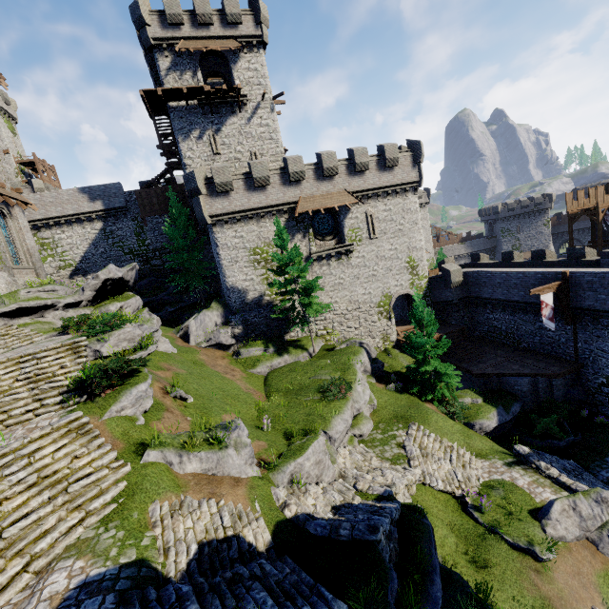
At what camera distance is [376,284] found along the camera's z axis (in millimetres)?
29094

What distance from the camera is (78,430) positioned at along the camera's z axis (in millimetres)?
9398

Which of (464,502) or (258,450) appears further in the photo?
(464,502)

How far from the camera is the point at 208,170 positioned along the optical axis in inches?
1137

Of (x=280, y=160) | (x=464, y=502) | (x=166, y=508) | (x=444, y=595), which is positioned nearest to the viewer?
(x=166, y=508)

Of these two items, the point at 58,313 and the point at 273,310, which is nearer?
the point at 58,313

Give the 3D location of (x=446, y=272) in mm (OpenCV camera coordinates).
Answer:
(13833, -3100, 29609)

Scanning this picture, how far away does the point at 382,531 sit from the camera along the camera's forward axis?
8273 millimetres

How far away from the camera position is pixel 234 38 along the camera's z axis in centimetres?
2783

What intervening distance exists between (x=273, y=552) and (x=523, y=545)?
10721 mm

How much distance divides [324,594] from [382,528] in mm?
2257

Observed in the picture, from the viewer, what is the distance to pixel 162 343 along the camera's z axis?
64.7 ft

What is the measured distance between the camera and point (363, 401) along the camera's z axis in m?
18.5

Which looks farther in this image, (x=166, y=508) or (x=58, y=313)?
(x=58, y=313)

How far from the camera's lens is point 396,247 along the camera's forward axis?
96.0 feet

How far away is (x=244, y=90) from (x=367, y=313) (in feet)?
79.5

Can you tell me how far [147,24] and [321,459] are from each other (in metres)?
35.6

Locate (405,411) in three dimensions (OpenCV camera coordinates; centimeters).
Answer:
(646, 683, 1942)

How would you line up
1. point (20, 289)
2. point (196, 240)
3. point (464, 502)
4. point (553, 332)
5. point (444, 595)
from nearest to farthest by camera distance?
point (444, 595)
point (464, 502)
point (20, 289)
point (553, 332)
point (196, 240)

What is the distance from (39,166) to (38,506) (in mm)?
62720

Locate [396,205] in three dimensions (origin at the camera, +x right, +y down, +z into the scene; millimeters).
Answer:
(8670, -9389, 28750)

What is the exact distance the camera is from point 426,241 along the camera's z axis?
67.4 metres

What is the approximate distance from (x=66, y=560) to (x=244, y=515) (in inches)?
161
